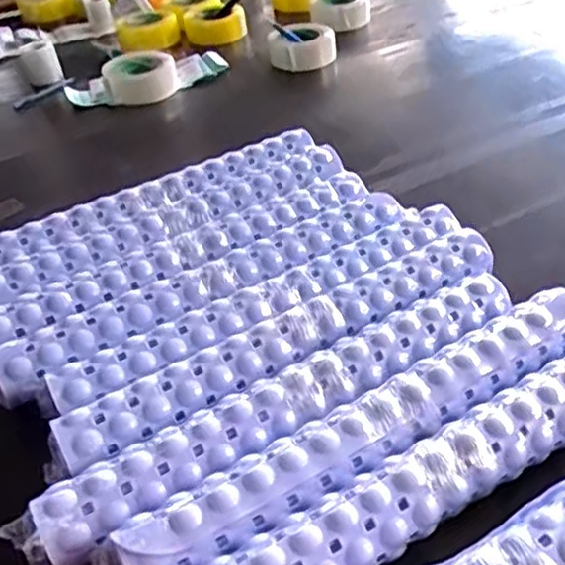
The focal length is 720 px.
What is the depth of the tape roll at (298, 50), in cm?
136.0
